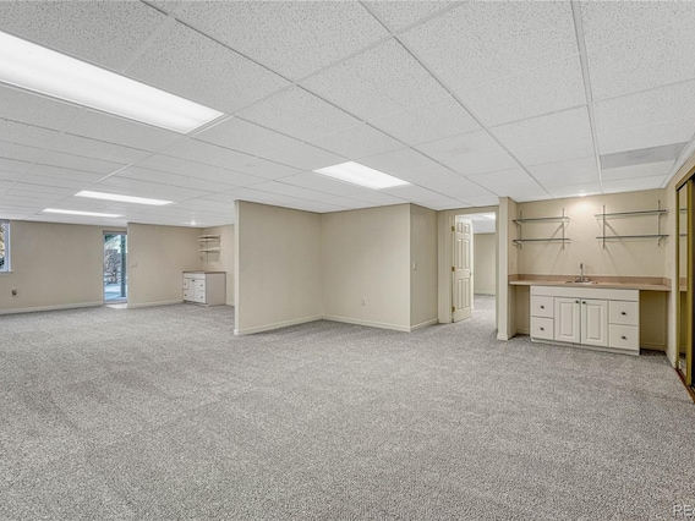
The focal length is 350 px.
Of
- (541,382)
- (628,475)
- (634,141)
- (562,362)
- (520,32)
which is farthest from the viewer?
(562,362)

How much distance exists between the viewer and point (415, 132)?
269cm

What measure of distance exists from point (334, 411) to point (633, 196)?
5.10m

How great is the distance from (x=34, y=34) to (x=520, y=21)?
206cm

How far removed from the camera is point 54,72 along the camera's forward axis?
2.00 metres

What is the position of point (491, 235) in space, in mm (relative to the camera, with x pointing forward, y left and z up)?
(11463, -4732, 825)

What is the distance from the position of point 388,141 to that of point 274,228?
3960 mm

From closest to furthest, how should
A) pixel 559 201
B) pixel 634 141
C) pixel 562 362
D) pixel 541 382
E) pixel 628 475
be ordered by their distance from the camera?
1. pixel 628 475
2. pixel 634 141
3. pixel 541 382
4. pixel 562 362
5. pixel 559 201

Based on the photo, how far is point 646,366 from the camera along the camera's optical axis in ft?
12.9

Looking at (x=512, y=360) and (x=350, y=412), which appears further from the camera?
(x=512, y=360)

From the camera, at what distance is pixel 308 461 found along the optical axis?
7.21 ft

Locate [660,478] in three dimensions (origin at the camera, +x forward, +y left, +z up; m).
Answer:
(1.92, -1.76, -1.23)

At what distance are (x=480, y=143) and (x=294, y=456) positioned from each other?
2.74 metres

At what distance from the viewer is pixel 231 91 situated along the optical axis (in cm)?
207

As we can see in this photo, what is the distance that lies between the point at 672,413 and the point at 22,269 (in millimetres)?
11873

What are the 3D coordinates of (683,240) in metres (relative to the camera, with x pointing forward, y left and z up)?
(3.97, -3.90, 0.24)

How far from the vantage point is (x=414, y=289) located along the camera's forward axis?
20.1 ft

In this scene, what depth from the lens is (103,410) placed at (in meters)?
3.04

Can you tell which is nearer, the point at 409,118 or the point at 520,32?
the point at 520,32

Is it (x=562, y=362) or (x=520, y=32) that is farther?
(x=562, y=362)

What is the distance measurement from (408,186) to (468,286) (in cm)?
354

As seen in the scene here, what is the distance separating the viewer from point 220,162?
3579 mm

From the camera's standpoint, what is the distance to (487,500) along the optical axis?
5.89ft
